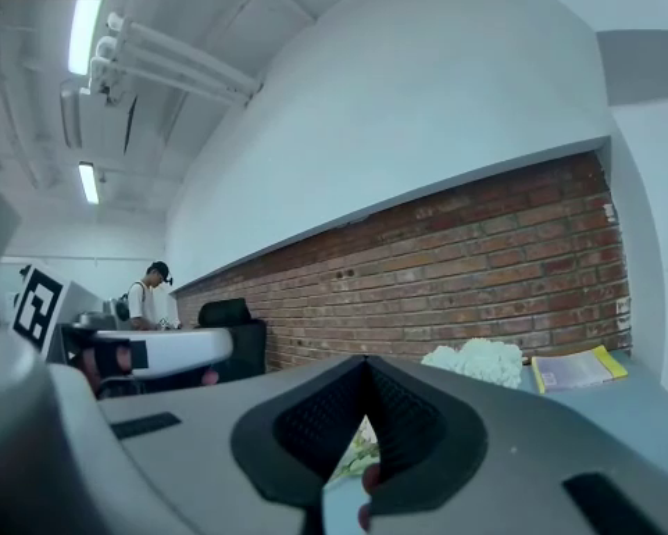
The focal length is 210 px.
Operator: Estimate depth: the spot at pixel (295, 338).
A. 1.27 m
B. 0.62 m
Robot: A. 1.27 m
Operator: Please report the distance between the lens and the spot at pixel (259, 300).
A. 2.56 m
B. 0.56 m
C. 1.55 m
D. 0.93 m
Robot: C. 1.55 m
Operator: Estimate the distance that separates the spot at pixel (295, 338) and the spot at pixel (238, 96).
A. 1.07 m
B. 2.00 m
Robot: B. 2.00 m
